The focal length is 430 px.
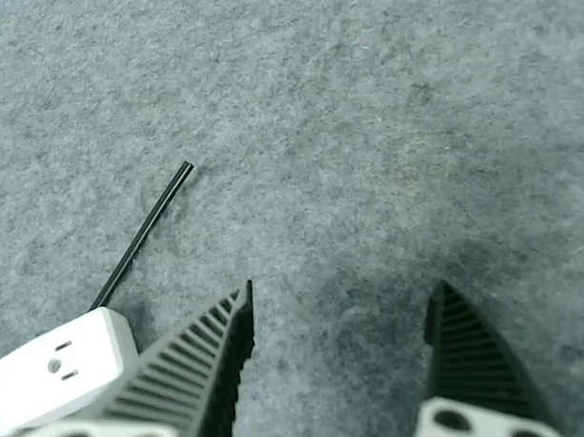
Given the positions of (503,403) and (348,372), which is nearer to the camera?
(503,403)

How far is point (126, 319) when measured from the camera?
17.7cm

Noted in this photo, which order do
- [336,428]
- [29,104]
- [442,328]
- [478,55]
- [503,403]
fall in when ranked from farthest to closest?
[29,104], [478,55], [336,428], [442,328], [503,403]

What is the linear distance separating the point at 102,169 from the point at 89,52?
0.076 meters

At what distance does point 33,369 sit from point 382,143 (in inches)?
6.12

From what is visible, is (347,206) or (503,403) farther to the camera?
(347,206)

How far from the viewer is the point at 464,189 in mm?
156

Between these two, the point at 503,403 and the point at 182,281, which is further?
the point at 182,281

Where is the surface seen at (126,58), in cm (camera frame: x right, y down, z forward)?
(-8.6, -8.4, 22.7)

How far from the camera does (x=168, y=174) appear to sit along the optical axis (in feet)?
0.638

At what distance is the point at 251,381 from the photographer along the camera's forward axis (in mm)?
156

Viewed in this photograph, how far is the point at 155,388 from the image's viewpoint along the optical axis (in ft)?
0.277

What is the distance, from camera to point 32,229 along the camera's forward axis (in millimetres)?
207

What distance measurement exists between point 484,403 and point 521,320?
71 millimetres

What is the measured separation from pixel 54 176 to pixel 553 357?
0.223 meters

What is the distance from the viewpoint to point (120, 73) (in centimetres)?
22.4

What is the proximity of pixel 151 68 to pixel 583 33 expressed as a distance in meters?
0.190

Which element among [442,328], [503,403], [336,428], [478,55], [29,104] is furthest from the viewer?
[29,104]

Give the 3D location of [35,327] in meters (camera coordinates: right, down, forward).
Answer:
(-0.111, 0.048, 0.188)

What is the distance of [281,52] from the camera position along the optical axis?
7.79 inches

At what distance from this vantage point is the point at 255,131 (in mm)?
188

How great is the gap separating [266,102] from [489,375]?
0.144m

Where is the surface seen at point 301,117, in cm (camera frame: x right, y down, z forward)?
(0.4, -4.3, 18.3)
